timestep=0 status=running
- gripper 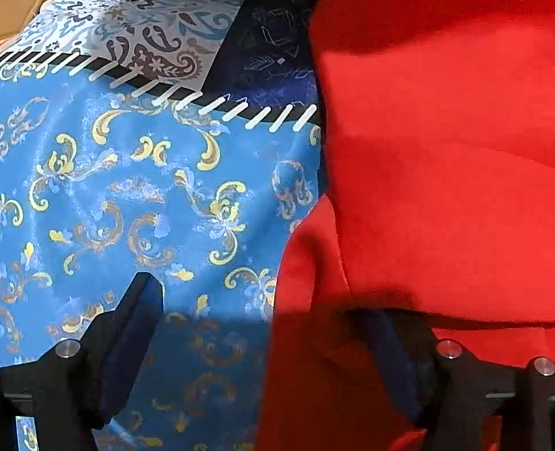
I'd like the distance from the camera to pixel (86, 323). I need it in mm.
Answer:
108
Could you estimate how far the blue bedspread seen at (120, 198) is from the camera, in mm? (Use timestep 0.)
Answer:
120
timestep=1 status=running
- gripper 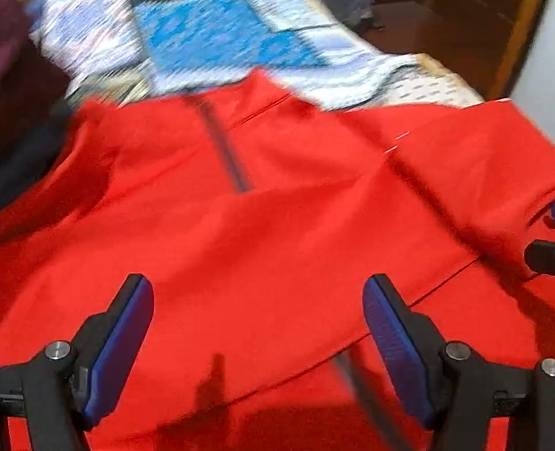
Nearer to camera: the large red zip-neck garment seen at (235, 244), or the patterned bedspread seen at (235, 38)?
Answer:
large red zip-neck garment
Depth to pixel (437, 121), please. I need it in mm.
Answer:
273
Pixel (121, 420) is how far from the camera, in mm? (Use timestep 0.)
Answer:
105
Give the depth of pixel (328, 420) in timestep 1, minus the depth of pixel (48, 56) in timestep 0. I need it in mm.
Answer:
58
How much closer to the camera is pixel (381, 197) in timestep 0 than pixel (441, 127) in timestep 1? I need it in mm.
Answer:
159
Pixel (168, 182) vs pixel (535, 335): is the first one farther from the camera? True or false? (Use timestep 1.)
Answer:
True
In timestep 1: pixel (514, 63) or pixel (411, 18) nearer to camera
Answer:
pixel (514, 63)
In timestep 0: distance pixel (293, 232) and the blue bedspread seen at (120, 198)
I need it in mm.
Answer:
66
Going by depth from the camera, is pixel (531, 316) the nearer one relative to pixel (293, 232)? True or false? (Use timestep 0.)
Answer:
True
